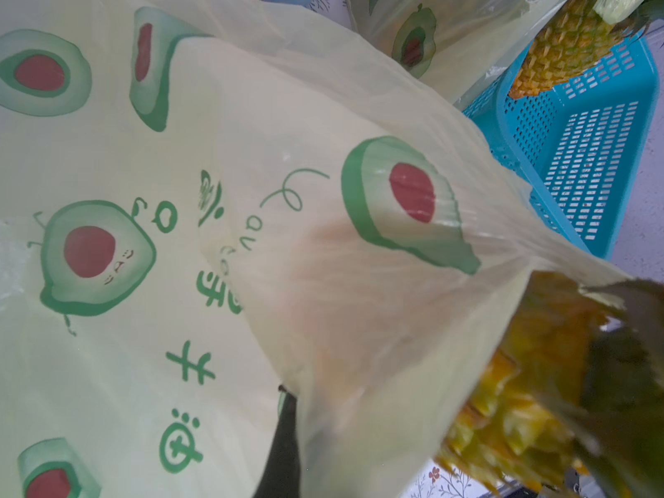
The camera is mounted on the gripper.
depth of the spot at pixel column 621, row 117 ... 44.6 cm
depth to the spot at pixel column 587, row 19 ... 33.6 cm
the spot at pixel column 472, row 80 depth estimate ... 22.9 cm
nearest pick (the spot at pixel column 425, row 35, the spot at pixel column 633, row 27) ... The spot at pixel column 425, row 35
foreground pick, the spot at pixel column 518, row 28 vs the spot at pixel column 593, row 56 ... The spot at pixel column 518, row 28
